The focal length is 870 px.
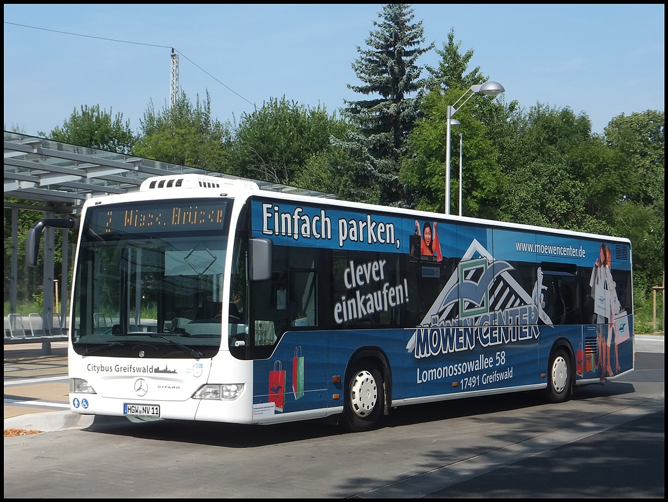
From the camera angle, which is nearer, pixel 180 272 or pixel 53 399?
pixel 180 272

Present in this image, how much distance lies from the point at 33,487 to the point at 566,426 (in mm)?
7590

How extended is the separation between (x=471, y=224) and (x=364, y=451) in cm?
518

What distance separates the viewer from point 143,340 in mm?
9961

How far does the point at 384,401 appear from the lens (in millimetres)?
11727

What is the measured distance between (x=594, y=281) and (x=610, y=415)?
3768 mm

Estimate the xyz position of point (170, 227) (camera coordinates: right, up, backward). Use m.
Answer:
(-1.90, 0.27, -10.09)

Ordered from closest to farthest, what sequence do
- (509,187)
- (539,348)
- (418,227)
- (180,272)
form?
(180,272)
(418,227)
(539,348)
(509,187)

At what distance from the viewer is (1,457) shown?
347 inches

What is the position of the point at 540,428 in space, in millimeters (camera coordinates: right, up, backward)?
(2868, -2471, -12023)

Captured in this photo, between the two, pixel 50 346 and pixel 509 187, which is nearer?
pixel 50 346

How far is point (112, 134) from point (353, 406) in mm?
56852

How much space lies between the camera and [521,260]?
14.9 meters

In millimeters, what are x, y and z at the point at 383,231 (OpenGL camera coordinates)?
(678, 268, -11938)

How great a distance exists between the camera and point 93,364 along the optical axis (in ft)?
33.7

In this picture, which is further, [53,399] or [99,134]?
[99,134]

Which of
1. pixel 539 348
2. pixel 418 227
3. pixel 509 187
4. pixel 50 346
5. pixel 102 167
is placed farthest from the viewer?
pixel 509 187

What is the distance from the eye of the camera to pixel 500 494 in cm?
742

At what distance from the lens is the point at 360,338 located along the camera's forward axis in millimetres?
11312

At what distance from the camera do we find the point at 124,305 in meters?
10.2

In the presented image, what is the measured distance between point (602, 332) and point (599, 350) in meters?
0.36

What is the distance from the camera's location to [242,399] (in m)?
9.50

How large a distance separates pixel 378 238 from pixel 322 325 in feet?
5.79
